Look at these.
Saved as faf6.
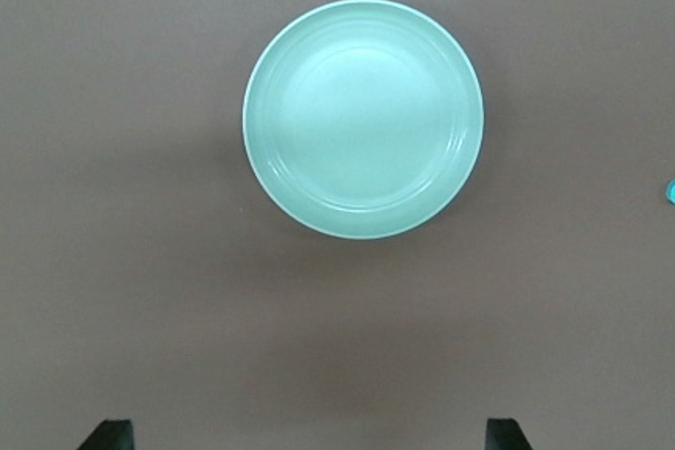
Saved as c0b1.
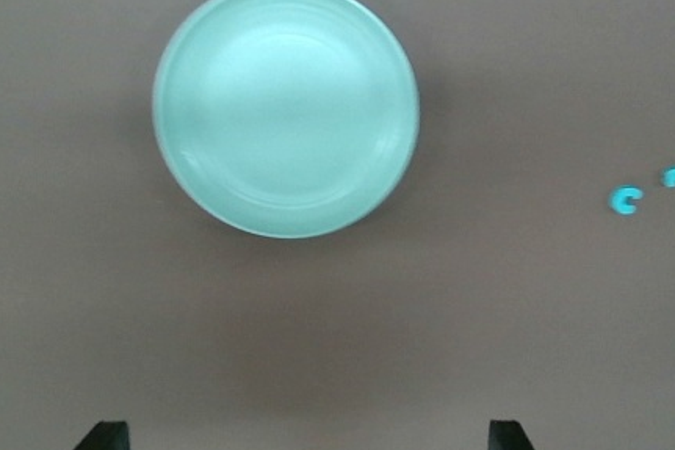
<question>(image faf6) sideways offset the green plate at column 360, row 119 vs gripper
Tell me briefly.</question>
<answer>It comes to 1.9 centimeters right.</answer>
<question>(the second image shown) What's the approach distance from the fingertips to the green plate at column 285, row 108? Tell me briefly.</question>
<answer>Roughly 32.3 centimeters ahead of the tips.</answer>
